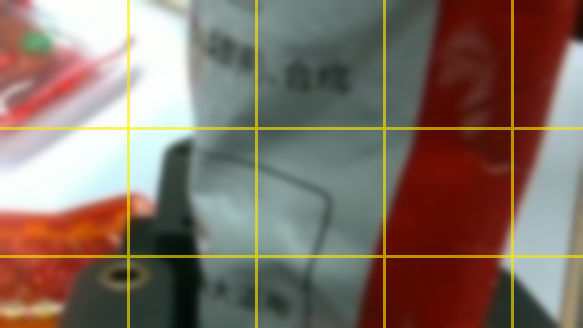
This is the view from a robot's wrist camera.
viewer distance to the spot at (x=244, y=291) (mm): 71
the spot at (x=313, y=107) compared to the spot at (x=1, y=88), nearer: spot at (x=313, y=107)
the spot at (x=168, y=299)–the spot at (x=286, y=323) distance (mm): 15
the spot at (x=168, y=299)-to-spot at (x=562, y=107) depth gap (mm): 339
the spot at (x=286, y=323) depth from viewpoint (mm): 70
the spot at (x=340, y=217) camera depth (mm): 63
